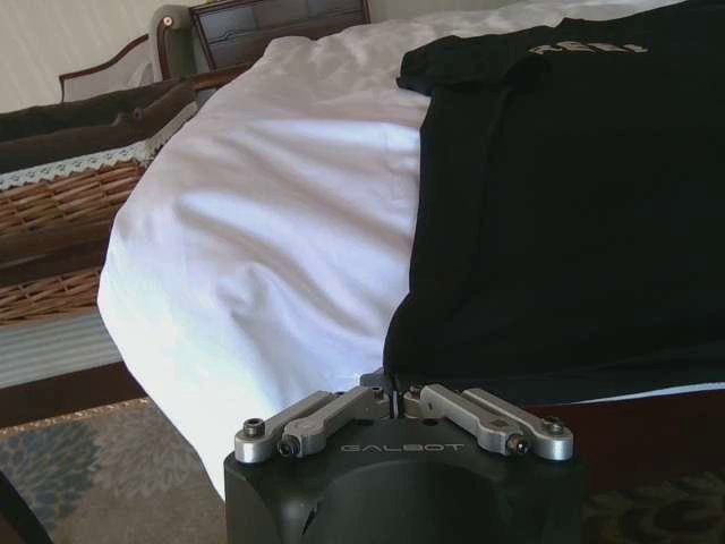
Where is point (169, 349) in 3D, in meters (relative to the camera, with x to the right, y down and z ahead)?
(-0.116, 0.042, 0.266)

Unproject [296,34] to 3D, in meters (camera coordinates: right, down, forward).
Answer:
(-0.438, -1.594, 2.894)

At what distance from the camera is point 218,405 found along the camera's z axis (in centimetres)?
25.8

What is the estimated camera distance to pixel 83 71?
3.197m

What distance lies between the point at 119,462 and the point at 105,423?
0.405ft

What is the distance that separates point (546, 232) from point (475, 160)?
77 millimetres

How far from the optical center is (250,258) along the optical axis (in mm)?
267

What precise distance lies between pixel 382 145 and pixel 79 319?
1.488 ft

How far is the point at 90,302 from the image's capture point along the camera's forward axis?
22.07 inches

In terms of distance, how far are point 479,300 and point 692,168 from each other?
0.584 feet

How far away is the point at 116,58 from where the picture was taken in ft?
10.349

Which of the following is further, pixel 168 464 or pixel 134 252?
pixel 168 464

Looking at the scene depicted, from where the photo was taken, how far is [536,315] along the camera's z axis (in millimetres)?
260

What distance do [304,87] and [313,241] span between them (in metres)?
0.418

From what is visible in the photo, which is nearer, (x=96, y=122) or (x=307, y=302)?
(x=307, y=302)

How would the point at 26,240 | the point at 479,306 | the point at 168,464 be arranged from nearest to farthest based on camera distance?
1. the point at 479,306
2. the point at 26,240
3. the point at 168,464

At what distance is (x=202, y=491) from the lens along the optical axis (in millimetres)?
821

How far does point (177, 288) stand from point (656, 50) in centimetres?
57.0

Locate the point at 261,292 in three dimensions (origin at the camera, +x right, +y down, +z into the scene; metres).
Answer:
(-0.061, 0.008, 0.264)

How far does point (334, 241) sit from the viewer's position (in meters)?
0.281

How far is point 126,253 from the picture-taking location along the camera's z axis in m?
0.277

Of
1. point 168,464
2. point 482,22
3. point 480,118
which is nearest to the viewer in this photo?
point 480,118

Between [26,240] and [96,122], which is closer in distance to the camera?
[26,240]
